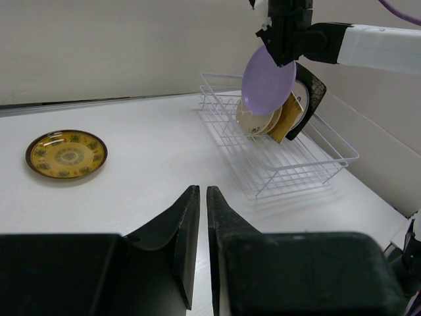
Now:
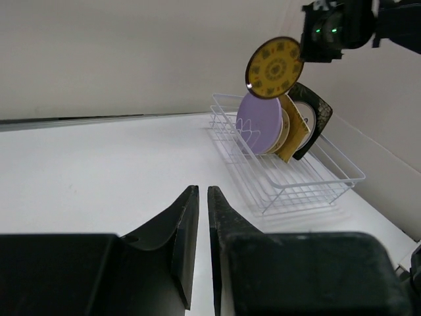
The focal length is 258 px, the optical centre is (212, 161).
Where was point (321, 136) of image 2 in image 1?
[314, 115]
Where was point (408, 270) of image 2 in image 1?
[400, 247]
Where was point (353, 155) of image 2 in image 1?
[347, 134]
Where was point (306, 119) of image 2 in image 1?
[299, 98]
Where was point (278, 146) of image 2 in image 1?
[271, 126]
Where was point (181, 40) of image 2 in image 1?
[166, 15]
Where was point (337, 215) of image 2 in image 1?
[330, 195]
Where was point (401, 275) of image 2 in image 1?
[392, 252]
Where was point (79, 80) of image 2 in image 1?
[57, 62]
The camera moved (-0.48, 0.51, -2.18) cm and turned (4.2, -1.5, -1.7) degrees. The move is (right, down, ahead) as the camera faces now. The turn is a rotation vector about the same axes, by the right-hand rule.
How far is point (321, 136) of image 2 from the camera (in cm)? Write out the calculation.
Same point in image 1: (314, 115)
Lens distortion: small
Without the rotation = (314, 115) rotated by (-4.2, 1.5, 1.7) degrees = (322, 137)
Parallax in x = 322 − 321 = 1 px, too small to triangulate
Depth ≈ 91.3 cm
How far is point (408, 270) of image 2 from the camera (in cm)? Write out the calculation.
Same point in image 1: (400, 247)
Lens distortion: small
Without the rotation = (400, 247) rotated by (-4.2, 1.5, 1.7) degrees = (413, 277)
Parallax in y = 277 − 270 = 7 px, too small to triangulate
Depth ≈ 60.5 cm
